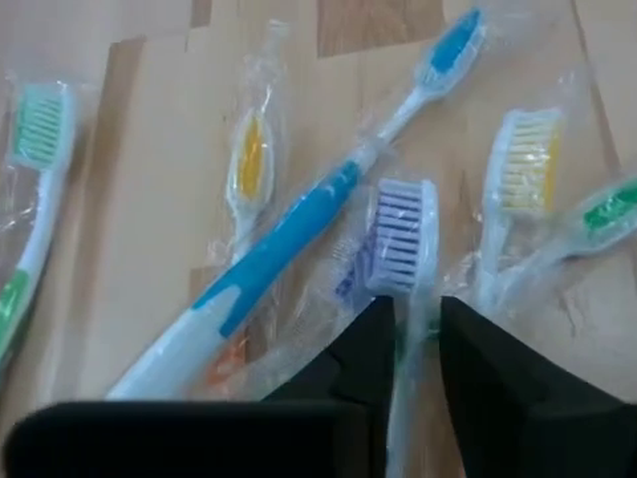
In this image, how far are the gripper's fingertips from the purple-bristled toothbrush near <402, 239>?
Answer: Looks like 21 millimetres.
